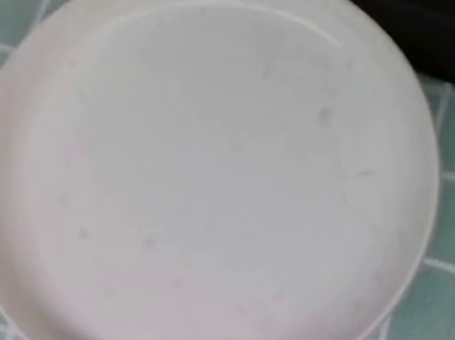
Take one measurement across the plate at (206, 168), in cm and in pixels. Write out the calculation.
Actual span ≈ 18.9 cm
Edges: (28, 38), (376, 327)
Span in the image = √((376 − 28)² + (327 − 38)²) = 452 px
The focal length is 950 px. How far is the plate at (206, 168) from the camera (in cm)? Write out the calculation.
Distance from the camera = focal length × actual span ÷ span in the image = 950 × 18.9 ÷ 452 = 39.7 cm
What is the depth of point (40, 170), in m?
0.40
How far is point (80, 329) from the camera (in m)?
0.37
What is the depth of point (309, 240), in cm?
38.8
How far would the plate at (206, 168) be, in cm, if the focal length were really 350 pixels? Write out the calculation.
Distance from the camera = focal length × actual span ÷ span in the image = 350 × 18.9 ÷ 452 = 14.6 cm
